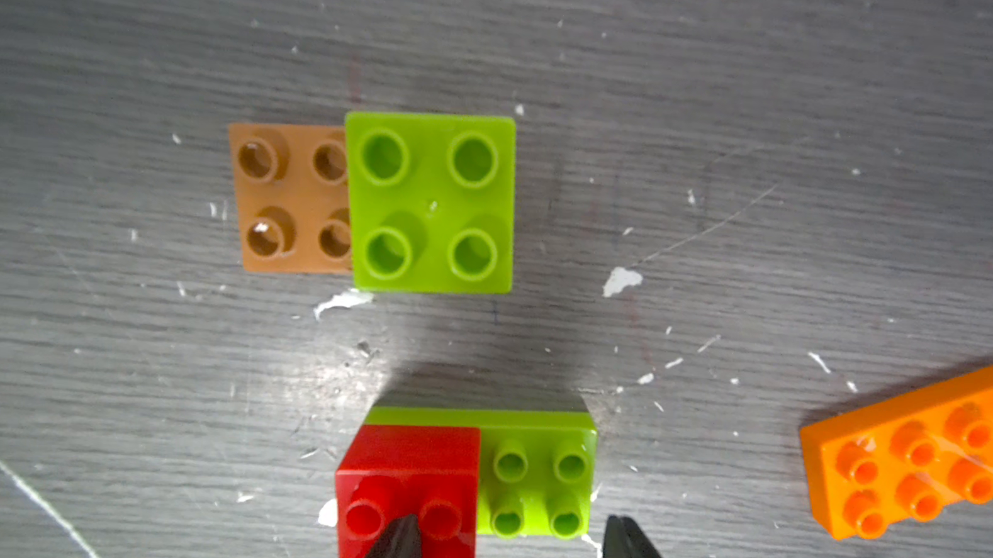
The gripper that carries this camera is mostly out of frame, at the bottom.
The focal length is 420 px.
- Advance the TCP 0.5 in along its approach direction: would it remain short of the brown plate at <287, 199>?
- yes
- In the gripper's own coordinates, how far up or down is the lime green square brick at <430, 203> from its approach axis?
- up 0.067 m
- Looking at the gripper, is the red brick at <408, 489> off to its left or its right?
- left
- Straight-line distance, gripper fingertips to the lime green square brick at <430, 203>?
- 0.071 m
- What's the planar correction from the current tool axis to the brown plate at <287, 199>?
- left 0.054 m and up 0.063 m
